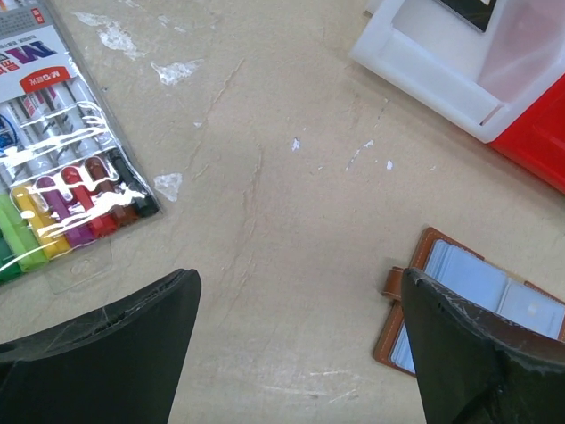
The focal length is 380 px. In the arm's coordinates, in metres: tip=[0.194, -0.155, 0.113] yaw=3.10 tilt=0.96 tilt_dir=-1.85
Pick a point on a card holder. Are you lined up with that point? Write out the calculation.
Card holder: at (431, 236)
Spot straight below the gripper: (253, 266)
Offset right in the image ~ 0.129 m
Offset up in the image ~ 0.021 m
Image right, in the arm's axes = (cos(yaw), sin(yaw)) = (cos(3.10), sin(3.10)) = (-0.999, 0.042)
Image up, in the arm's axes = (-sin(yaw), cos(yaw)) = (-0.042, -0.999)
Move = offset right * image right + offset up * image up = 0.129 * (-0.999, 0.042) + 0.021 * (-0.042, -0.999) = (-0.130, -0.016) m
Goal = tip + move = (0.194, -0.155) + (-0.130, -0.016) = (0.064, -0.171) m
Length of the move = sqrt((-0.130)**2 + (-0.016)**2) = 0.131 m
Lined up (within 0.02 m)? 0.131 >= 0.02, so no
